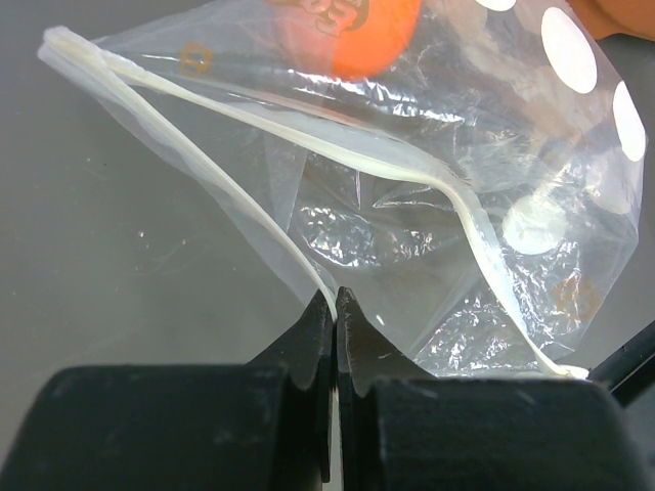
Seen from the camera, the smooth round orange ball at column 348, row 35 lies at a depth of 22cm.
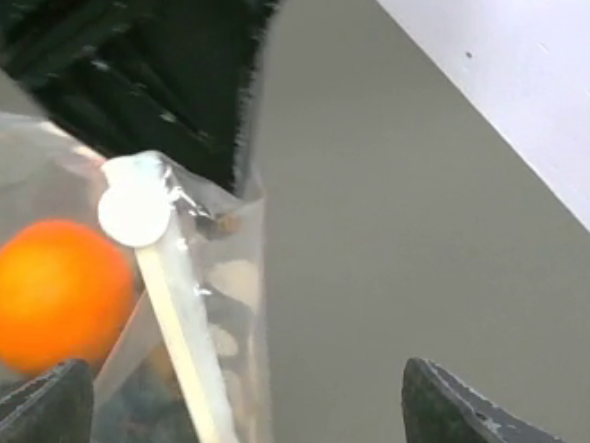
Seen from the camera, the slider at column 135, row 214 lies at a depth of 18cm.
